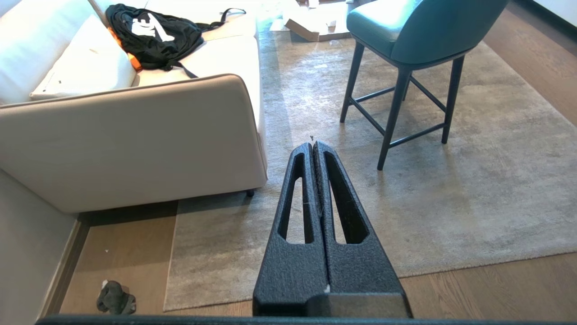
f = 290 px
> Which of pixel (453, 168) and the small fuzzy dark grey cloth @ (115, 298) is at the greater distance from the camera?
Pixel (453, 168)
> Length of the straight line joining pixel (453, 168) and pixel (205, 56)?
126.8 cm
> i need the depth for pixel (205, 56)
135.1 cm
